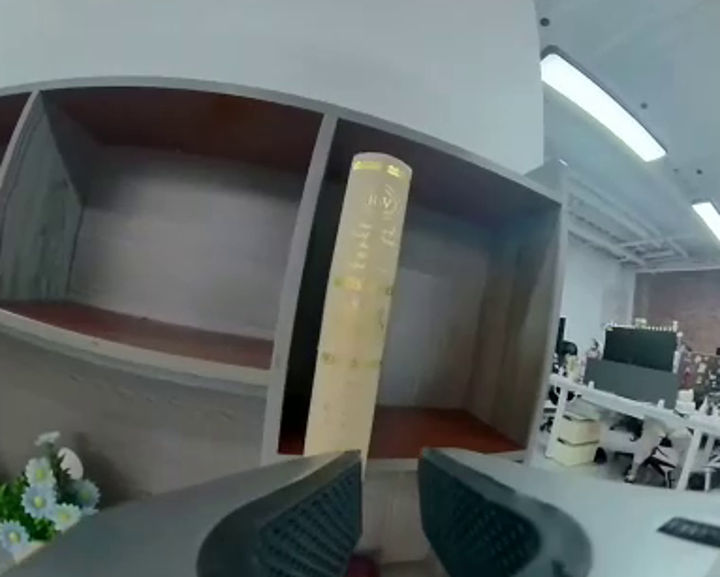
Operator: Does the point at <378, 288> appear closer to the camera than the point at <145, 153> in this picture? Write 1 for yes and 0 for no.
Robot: 1
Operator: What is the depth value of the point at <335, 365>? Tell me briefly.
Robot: The point at <335, 365> has a depth from the camera of 17.5 cm.
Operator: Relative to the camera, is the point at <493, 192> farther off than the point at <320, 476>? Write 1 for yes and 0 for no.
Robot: 1
